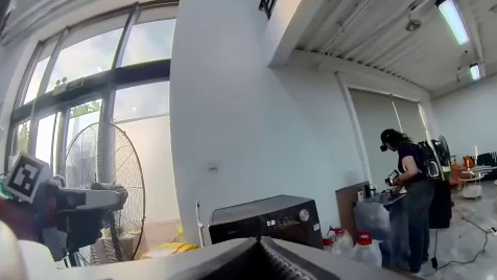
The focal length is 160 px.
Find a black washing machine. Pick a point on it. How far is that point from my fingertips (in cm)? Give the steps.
Where the fingertips would meet: at (253, 234), depth ≈ 10.7 cm
Black washing machine: at (260, 222), depth ≈ 76.4 cm
Forward = object depth − fingertip depth = 76.4 − 10.7 = 65.7 cm
Right of the fingertips ≈ -0.8 cm
Down from the fingertips ≈ 25.7 cm
Total distance = √(forward² + right² + down²) = √(65.7² + (-0.8)² + 25.7²) = 70.6 cm
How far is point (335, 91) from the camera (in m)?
2.12
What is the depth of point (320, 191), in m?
1.75
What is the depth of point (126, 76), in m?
1.57
